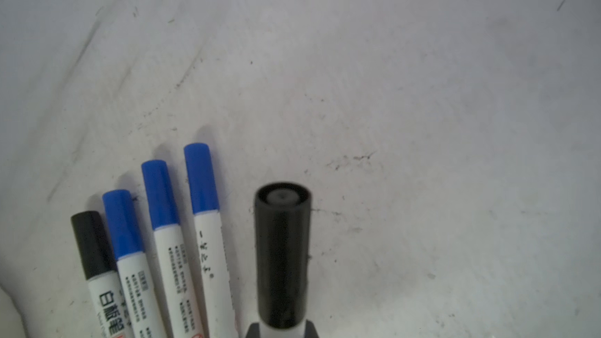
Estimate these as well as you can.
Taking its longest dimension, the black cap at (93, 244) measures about 3.3 centimetres.
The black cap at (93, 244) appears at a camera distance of 12.6 centimetres.
